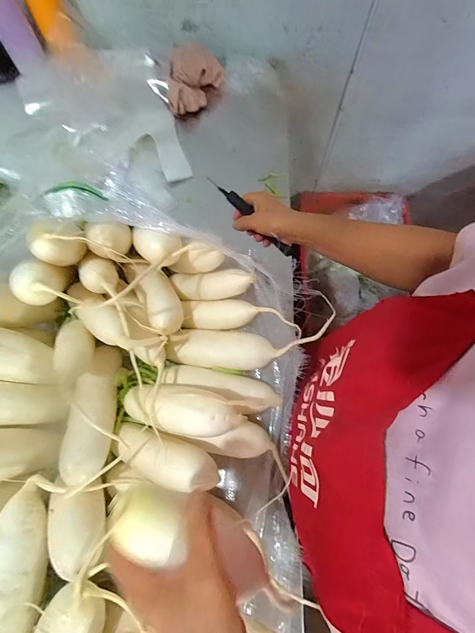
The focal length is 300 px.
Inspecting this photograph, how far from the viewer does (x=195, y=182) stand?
2.157ft

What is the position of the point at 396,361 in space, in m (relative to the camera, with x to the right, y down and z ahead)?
(0.113, 0.032, 0.216)

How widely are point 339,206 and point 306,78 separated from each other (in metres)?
0.478

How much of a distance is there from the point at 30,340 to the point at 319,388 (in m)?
0.396

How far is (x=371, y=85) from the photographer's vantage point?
905mm

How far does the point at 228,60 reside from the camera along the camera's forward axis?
72.0 cm

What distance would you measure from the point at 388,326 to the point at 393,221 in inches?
47.99

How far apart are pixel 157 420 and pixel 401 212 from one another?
129.6 centimetres

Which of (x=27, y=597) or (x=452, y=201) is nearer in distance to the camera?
(x=27, y=597)

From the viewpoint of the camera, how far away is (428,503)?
0.537 feet

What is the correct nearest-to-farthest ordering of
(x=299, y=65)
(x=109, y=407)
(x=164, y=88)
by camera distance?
(x=109, y=407)
(x=164, y=88)
(x=299, y=65)

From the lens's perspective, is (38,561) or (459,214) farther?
(459,214)

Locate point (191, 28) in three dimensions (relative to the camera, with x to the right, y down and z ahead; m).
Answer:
(-0.116, -0.720, 0.762)

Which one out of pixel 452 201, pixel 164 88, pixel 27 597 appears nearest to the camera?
pixel 27 597

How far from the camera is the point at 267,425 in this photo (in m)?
0.465

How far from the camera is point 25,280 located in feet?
1.263

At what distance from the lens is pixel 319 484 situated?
24.6 cm

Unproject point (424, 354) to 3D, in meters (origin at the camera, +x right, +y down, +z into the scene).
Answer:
(0.124, 0.025, 0.202)

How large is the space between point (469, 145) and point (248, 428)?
129.4cm

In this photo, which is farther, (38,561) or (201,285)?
(201,285)

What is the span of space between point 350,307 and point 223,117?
0.707 meters

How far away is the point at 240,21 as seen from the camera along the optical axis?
2.510 feet

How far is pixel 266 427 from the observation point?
455 millimetres
